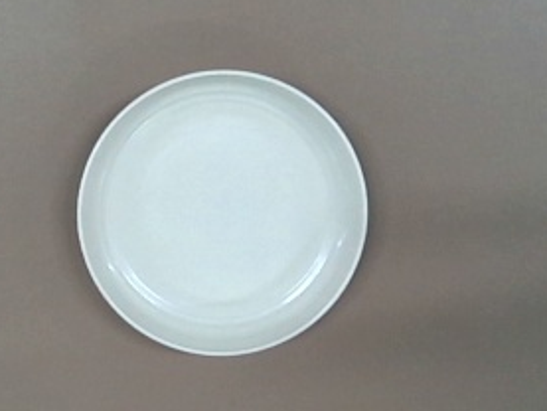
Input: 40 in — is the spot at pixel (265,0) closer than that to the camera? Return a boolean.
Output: true
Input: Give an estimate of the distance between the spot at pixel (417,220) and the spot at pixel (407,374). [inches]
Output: 4.6 in
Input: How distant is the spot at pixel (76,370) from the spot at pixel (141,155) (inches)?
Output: 6.7 in
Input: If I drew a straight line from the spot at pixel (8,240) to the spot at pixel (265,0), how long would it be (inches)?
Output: 9.6 in
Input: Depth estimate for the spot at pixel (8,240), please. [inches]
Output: 21.0 in
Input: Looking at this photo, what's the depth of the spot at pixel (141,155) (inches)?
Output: 20.7 in
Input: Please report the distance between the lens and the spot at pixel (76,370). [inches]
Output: 21.8 in
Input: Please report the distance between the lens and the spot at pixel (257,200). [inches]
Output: 21.2 in
